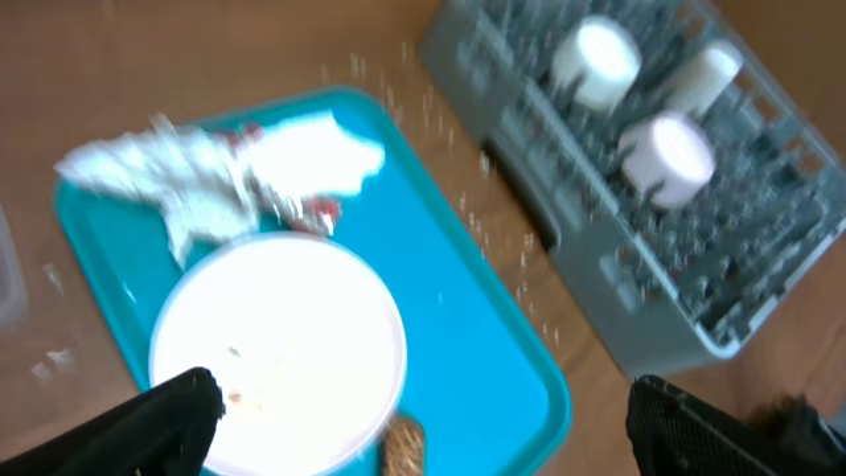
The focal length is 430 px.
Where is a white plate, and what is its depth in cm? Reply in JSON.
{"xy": [280, 316], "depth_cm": 34.6}
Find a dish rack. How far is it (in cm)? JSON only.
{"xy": [711, 266], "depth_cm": 54.0}
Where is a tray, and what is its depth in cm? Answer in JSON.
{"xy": [485, 396], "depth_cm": 39.2}
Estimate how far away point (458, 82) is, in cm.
51.5
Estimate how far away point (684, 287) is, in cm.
53.1
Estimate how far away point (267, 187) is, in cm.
35.7
